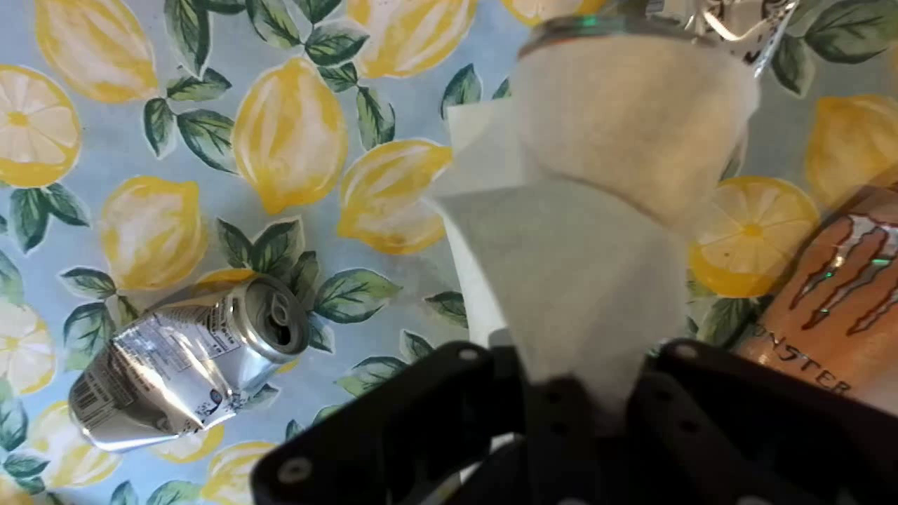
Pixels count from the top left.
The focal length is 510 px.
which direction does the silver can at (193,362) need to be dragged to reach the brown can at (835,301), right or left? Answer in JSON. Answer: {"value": "right"}
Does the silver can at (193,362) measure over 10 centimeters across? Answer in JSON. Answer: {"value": false}
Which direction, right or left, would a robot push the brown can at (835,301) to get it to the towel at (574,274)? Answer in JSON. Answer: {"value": "left"}
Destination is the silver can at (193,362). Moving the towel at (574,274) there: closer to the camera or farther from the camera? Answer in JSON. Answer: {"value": "farther"}
